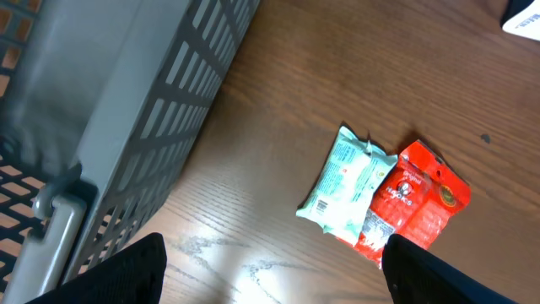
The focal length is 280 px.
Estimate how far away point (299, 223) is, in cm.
38.1
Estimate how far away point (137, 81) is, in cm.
10.0
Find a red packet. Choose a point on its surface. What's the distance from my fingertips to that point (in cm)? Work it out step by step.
Where the fingertips would meet: pixel (269, 249), depth: about 9.5 cm
Red packet: pixel (423, 194), depth: about 33.5 cm
Ahead = object depth - fingertip depth = 33.5 - 9.5 = 24.0 cm
Right of the fingertips: about 18.6 cm
Down from the fingertips: about 1.9 cm
Distance = sqrt(ahead^2 + right^2 + down^2) = sqrt(24.0^2 + 18.6^2 + 1.9^2) = 30.4 cm
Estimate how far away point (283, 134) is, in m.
0.372
